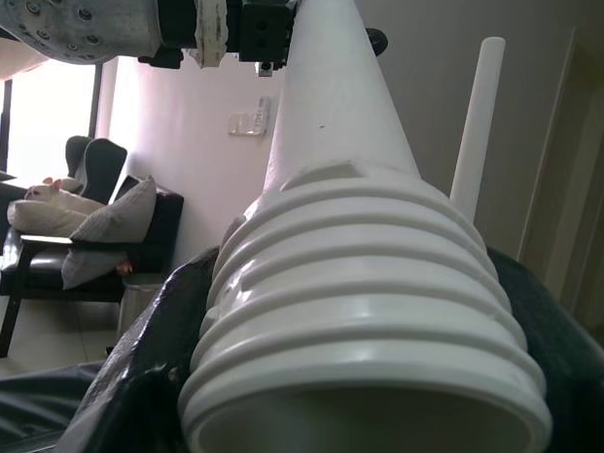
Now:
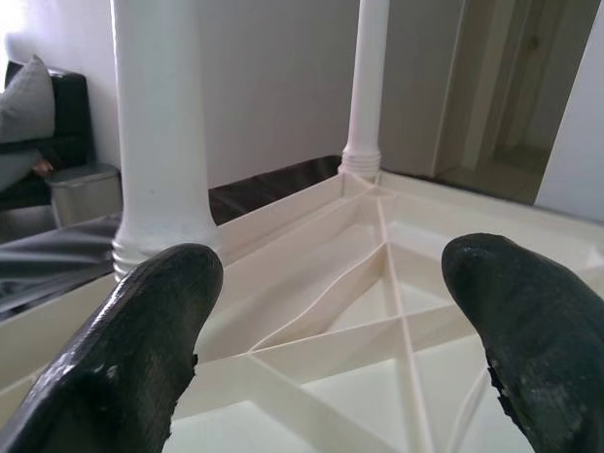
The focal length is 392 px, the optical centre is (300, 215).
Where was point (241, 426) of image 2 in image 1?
out of view
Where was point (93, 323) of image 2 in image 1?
on the gripper
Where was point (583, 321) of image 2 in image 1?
on the gripper
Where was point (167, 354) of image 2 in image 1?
on the gripper
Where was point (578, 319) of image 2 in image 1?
on the gripper
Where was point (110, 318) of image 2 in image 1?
on the gripper
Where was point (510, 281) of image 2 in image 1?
on the gripper
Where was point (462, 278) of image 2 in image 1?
on the gripper
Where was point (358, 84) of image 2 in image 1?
hidden
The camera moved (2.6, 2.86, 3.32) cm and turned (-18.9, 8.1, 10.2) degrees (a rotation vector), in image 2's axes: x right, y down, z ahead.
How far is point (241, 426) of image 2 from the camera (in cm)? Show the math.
Same point in image 1: out of view, so can't triangulate
Depth ~ 18.0 cm
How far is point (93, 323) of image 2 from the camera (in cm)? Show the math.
Same point in image 1: it moves with the camera, so can't triangulate
Depth ~ 6.4 cm
